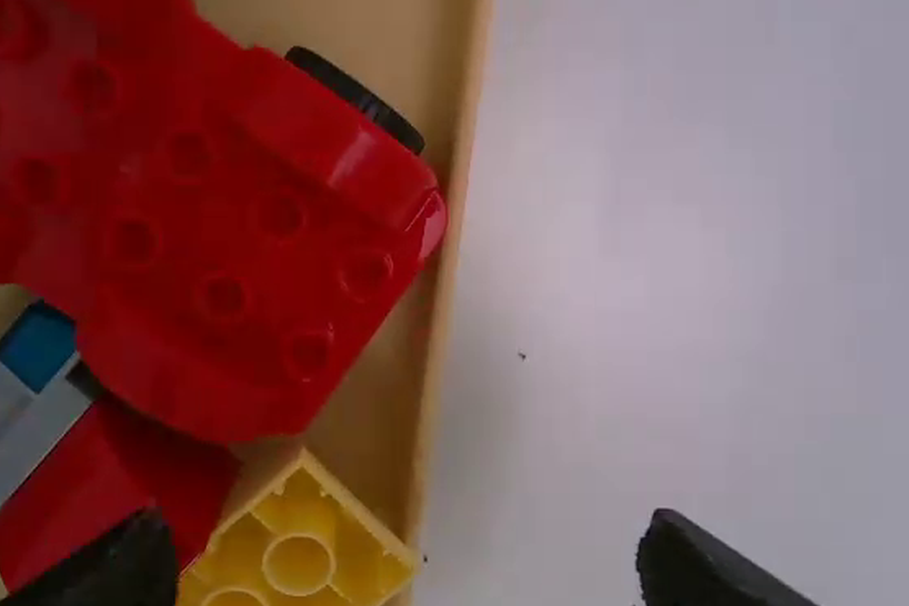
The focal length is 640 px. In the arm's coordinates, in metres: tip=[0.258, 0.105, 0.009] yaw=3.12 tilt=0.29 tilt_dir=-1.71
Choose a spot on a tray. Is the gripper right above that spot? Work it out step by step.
Tray: pixel (454, 218)
Going straight down, the gripper lands at: (395, 451)
Error right in the image ≈ 0.011 m
Error up in the image ≈ 0.047 m
Image right, in the arm's axes = (cos(yaw), sin(yaw)) = (cos(3.12), sin(3.12)) = (-1.000, 0.022)
Image up, in the arm's axes = (-sin(yaw), cos(yaw)) = (-0.022, -1.000)
Move = error right × image right + error up × image up = 0.011 × (-1.000, 0.022) + 0.047 × (-0.022, -1.000) = (-0.012, -0.047) m
Goal = tip + move = (0.258, 0.105) + (-0.012, -0.047) = (0.246, 0.058) m
Distance to move = √((-0.012)² + (-0.047)²) = 0.049 m
Lined up (within 0.02 m)? 0.049 ≥ 0.02, so no
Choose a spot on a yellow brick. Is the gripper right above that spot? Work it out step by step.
Yellow brick: pixel (290, 574)
Going straight down, the gripper lands at: (395, 451)
Error right in the image ≈ -0.019 m
Error up in the image ≈ -0.015 m
Image right, in the arm's axes = (cos(yaw), sin(yaw)) = (cos(3.12), sin(3.12)) = (-1.000, 0.022)
Image up, in the arm's axes = (-sin(yaw), cos(yaw)) = (-0.022, -1.000)
Move = error right × image right + error up × image up = -0.019 × (-1.000, 0.022) + (-0.015) × (-0.022, -1.000) = (0.019, 0.015) m
Goal = tip + move = (0.258, 0.105) + (0.019, 0.015) = (0.277, 0.120) m
Distance to move = √(0.019² + 0.015²) = 0.024 m
Lined up (within 0.02 m)? 0.024 ≥ 0.02, so no
